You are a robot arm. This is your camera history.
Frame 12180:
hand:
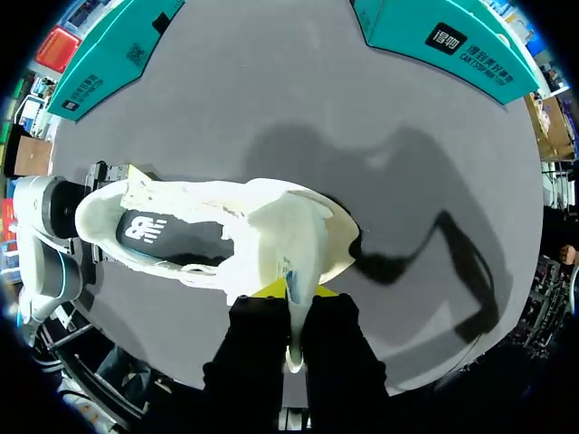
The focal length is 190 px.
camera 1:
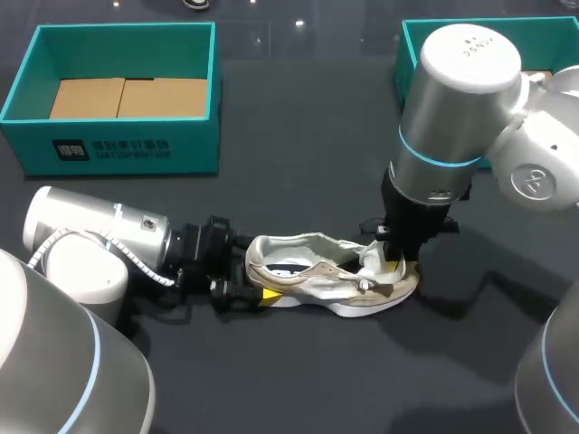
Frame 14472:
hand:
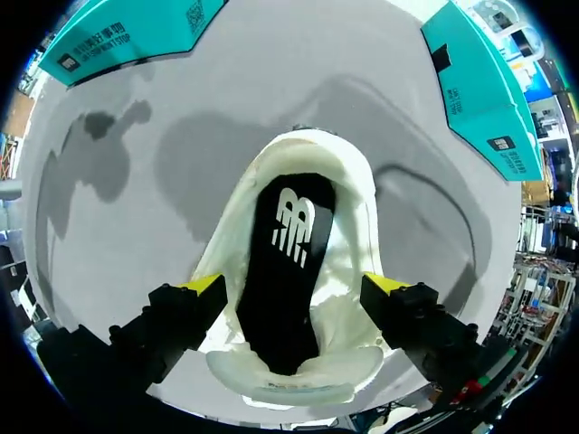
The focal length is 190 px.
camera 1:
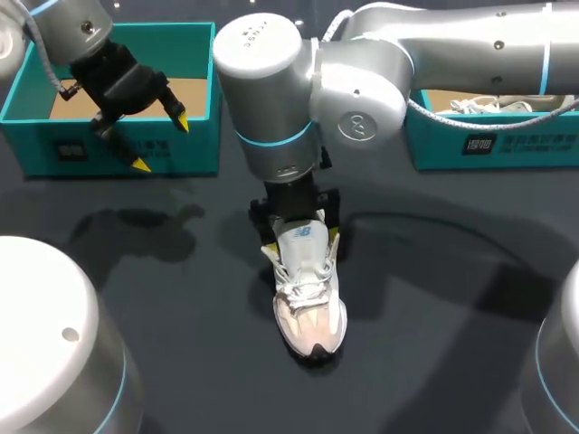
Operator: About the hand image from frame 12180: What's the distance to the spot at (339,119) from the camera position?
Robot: 19.6 cm from the camera.
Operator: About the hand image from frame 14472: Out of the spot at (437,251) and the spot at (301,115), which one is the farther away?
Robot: The spot at (437,251), I'd say.
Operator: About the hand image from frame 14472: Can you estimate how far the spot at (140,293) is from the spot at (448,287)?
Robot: They're about 46.1 cm apart.
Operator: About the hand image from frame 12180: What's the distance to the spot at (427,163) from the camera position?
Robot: 19.0 cm.
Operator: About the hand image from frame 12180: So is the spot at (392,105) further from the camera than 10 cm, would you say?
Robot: Yes.
